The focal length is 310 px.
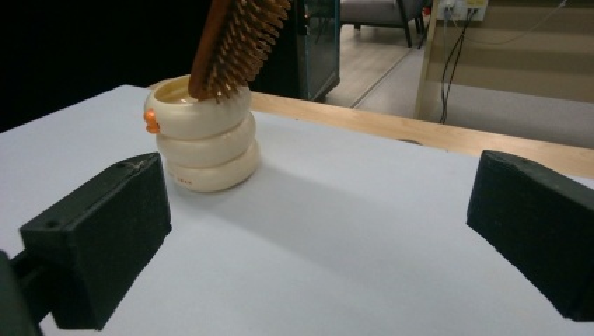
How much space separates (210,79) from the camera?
242 millimetres

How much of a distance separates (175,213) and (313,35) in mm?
1743

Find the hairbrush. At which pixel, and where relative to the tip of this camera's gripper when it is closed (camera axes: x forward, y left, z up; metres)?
(237,38), offset (0.115, 0.053, 0.103)

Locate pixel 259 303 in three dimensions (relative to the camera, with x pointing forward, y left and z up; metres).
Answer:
(0.216, 0.026, -0.097)

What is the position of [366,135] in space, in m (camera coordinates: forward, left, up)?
(0.393, -0.090, 0.042)

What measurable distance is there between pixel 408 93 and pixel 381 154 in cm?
201.6

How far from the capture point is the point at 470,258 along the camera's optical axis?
0.234 m

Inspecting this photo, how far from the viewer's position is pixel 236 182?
0.319 meters

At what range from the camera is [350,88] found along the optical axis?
232.1 centimetres

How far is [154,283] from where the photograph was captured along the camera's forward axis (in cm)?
23.5

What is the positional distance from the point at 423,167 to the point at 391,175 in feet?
0.130

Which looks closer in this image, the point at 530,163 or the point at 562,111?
the point at 530,163

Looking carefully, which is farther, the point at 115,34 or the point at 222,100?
the point at 115,34

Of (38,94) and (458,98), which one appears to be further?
(458,98)

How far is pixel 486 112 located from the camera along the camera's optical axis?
1882 millimetres

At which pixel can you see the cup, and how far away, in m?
(198, 132), 0.271 m

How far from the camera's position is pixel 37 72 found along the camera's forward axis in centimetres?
99.4

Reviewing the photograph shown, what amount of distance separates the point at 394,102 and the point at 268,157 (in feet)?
6.164

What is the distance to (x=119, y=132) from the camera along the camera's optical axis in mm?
445
